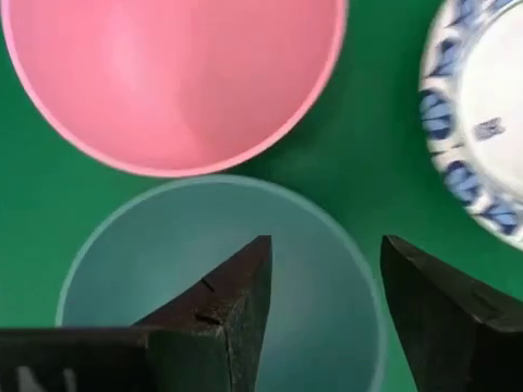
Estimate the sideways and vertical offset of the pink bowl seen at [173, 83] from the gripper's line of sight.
0.087 meters to the left, 0.046 meters up
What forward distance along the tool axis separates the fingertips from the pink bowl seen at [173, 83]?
0.128 meters
